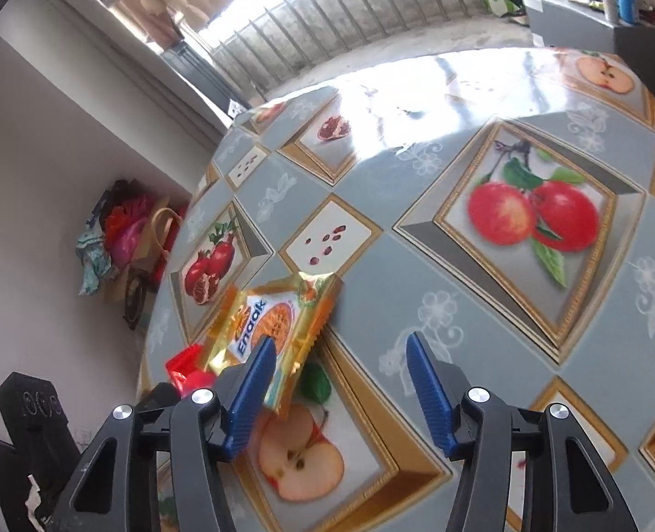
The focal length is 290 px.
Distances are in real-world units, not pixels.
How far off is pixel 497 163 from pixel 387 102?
0.480ft

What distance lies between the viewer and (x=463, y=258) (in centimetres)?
15.1

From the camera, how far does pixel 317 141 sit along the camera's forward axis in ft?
0.94

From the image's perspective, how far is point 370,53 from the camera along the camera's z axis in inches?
57.38

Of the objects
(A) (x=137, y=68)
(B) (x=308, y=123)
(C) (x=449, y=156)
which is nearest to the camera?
(C) (x=449, y=156)

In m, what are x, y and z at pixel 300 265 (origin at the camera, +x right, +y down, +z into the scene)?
(-0.021, 0.000, 0.217)

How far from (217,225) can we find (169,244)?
2.724 feet

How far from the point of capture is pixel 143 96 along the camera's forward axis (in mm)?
831

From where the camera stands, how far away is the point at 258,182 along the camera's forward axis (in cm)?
30.9

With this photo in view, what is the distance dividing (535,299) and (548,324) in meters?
0.01

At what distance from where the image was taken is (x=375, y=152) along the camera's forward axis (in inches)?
9.03

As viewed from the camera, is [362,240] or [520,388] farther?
[362,240]

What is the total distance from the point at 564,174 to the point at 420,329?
141 mm

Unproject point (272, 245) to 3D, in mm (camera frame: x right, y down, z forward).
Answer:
(-47, -18, 245)

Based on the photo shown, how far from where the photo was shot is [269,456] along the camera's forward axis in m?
0.16

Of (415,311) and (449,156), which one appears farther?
(449,156)

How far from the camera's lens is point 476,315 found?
134 millimetres

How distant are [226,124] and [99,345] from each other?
1.09m

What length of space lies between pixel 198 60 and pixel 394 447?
1.77 meters

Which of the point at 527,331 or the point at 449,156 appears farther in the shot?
the point at 449,156

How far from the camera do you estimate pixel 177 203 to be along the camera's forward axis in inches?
42.26

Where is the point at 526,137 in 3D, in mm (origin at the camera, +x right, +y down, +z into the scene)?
(143, -95, 156)

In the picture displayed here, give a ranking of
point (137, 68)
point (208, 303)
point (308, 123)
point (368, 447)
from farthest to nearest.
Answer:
point (137, 68), point (308, 123), point (208, 303), point (368, 447)
